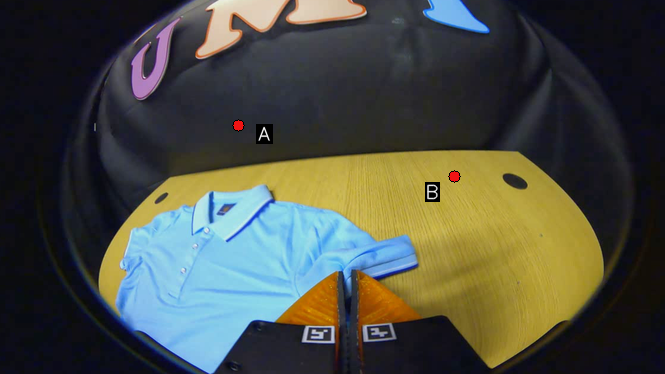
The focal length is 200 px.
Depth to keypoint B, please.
About 11.5 inches from the camera.
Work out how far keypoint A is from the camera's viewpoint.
It's about 14.6 inches away.
